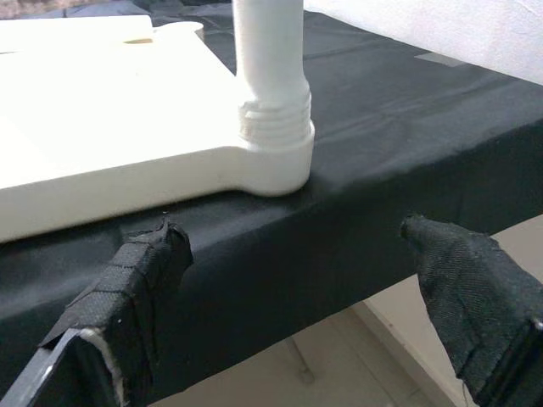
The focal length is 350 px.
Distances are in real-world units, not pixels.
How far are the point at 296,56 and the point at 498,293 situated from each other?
0.156m

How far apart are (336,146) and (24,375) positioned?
0.745ft

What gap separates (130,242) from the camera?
3.30 inches

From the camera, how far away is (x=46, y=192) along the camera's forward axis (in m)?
0.180

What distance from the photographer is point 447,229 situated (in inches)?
3.48

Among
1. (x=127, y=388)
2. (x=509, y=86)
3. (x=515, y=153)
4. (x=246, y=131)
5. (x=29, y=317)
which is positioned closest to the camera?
(x=127, y=388)

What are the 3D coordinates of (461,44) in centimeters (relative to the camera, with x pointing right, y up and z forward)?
(25.1, 20.8, 44.8)

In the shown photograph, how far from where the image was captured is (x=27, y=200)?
17.7 cm

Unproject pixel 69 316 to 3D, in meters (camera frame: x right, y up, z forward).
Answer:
(-0.037, -0.021, 0.063)

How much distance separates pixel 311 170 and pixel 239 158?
0.049 m

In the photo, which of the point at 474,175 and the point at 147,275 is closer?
the point at 147,275

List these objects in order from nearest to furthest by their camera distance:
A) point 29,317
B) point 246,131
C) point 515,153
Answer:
1. point 29,317
2. point 246,131
3. point 515,153

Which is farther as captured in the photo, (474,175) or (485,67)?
(485,67)

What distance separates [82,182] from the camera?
7.36 inches

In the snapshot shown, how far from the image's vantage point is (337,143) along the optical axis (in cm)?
25.7

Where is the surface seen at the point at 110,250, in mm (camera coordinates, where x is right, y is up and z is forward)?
(-84, -25, 178)

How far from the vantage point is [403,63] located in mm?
429

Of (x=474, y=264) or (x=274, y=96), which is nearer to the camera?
(x=474, y=264)

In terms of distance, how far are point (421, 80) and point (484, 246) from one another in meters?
0.353

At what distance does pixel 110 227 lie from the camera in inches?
7.55

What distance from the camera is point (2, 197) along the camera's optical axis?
173 mm

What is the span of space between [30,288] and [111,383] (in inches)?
4.91

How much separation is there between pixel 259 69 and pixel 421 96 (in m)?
0.222
